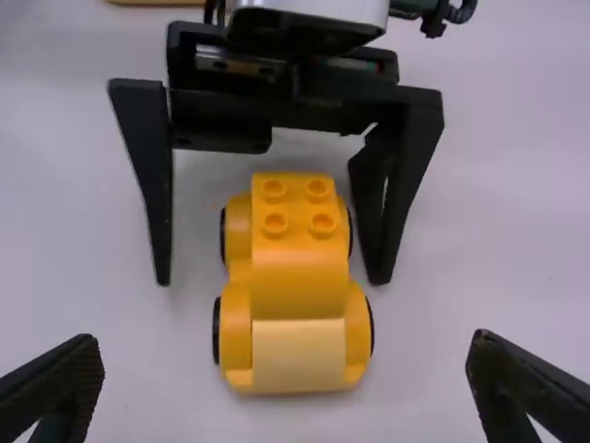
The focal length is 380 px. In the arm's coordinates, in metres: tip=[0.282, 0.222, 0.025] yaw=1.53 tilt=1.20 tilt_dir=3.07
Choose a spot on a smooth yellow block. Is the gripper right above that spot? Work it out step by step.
Smooth yellow block: pixel (297, 355)
Spot straight below the gripper: (272, 423)
Error right in the image ≈ 0.007 m
Error up in the image ≈ 0.012 m
Image right, in the arm's axes = (cos(yaw), sin(yaw)) = (cos(1.53), sin(1.53)) = (0.041, 0.999)
Image up, in the arm's axes = (-sin(yaw), cos(yaw)) = (-0.999, 0.041)
Move = error right × image right + error up × image up = 0.007 × (0.041, 0.999) + 0.012 × (-0.999, 0.041) = (-0.012, 0.007) m
New position = tip + move = (0.282, 0.222) + (-0.012, 0.007) = (0.270, 0.229) m
Length of the move = √((-0.012)² + 0.007²) = 0.014 m
Lined up (within 0.02 m)? 0.014 < 0.02, so yes
